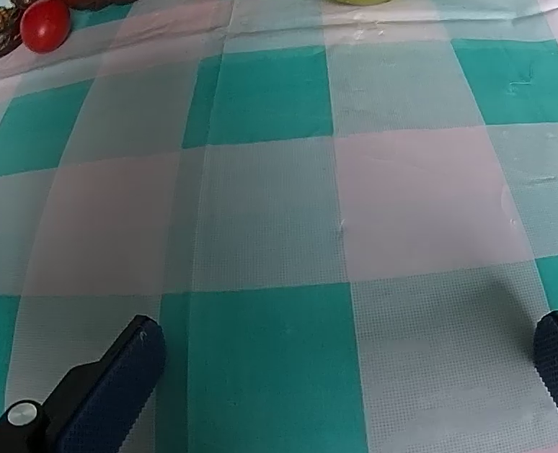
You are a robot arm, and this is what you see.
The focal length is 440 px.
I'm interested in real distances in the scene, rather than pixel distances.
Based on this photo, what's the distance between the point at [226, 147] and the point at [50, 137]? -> Roughly 0.090 m.
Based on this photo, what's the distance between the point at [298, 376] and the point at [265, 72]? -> Roughly 0.124 m.
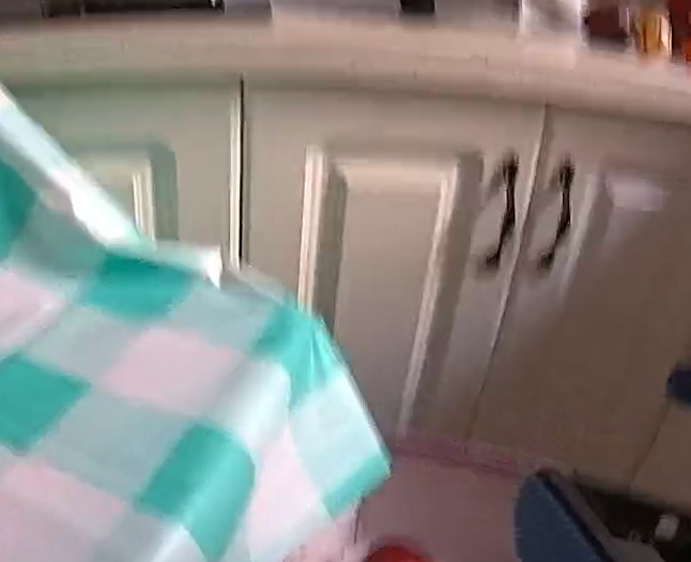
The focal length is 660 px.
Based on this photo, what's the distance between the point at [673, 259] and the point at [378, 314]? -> Roughly 0.346 m.
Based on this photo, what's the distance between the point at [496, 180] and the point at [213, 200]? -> Roughly 0.270 m.
